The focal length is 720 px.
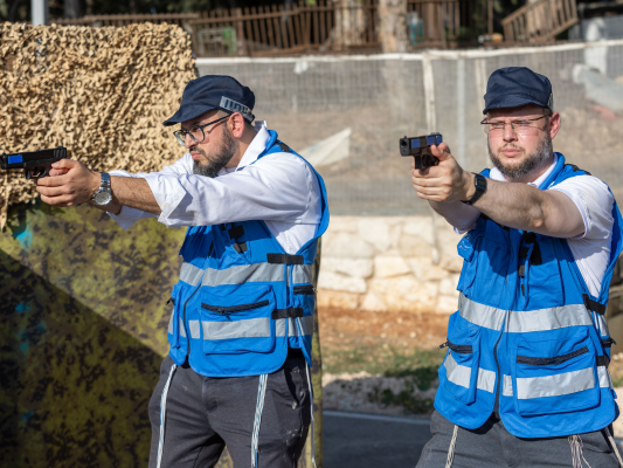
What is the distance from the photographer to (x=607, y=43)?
7.51 metres

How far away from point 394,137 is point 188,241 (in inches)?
217

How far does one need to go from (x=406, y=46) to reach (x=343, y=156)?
3902mm

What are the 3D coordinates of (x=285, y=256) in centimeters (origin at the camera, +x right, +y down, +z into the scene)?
(-10, 9, 272)

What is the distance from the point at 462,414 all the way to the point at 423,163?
0.94m

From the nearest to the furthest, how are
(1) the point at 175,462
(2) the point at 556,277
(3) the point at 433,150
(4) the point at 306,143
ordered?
1. (3) the point at 433,150
2. (2) the point at 556,277
3. (1) the point at 175,462
4. (4) the point at 306,143

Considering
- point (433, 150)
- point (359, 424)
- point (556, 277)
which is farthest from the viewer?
point (359, 424)

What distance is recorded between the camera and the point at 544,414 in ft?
7.64

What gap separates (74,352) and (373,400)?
2.78 metres

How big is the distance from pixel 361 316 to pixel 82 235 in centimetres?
521

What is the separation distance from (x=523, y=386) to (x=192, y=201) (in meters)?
1.23

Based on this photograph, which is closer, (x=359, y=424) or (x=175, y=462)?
(x=175, y=462)

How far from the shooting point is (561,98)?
7.70 metres

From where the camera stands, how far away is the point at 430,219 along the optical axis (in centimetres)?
812

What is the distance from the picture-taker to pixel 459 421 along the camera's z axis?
2446 mm

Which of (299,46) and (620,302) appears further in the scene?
(299,46)

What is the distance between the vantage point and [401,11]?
1125 cm

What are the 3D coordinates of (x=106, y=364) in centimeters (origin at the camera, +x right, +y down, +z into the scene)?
(-104, 66, 366)

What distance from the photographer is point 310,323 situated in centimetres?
285

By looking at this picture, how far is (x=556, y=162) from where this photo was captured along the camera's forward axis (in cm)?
255

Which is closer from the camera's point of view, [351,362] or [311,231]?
[311,231]

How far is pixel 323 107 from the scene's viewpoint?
26.7 feet

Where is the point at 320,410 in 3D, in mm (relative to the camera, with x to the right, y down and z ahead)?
(48, 894, 3648)
